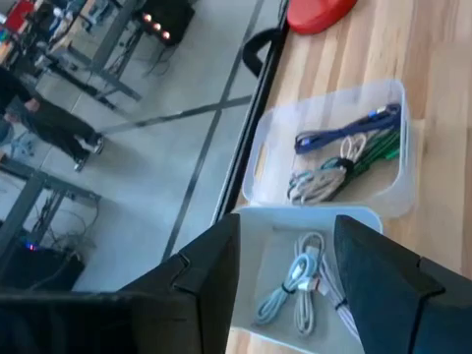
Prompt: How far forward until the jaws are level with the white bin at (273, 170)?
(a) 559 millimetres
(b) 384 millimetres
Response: (b)

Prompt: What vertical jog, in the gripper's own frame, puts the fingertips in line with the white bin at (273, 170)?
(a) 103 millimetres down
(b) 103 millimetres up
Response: (a)

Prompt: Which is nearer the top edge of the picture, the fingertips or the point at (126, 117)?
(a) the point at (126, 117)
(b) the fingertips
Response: (a)

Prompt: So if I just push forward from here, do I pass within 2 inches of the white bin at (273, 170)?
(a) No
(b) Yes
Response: (a)

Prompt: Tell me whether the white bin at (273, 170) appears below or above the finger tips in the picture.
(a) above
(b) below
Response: (a)

